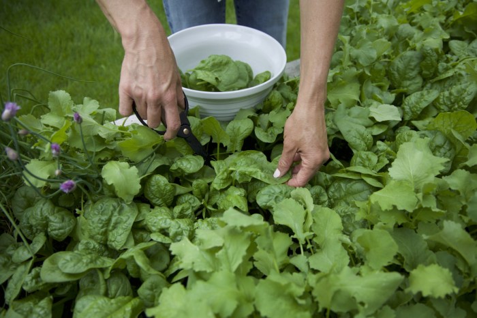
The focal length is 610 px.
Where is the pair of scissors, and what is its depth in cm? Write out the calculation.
Location: (181, 131)
Edges: (133, 101), (208, 153)
Size in pixels = sqrt((208 - 133)**2 + (153 - 101)**2) = 91 px
Actual size ~ 16.7 cm
Depth = focal length * actual size / size in pixels = 610 * 16.7 / 91 = 111.9 cm
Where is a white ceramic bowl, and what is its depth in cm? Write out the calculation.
Location: (236, 50)
Edges: (172, 50), (280, 76)
Size in pixels = sqrt((280 - 172)**2 + (76 - 50)**2) = 111 px
Actual size ~ 24.4 cm
Depth = focal length * actual size / size in pixels = 610 * 24.4 / 111 = 134.1 cm
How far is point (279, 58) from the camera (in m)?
1.310
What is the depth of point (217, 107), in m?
1.234
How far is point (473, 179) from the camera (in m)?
1.012
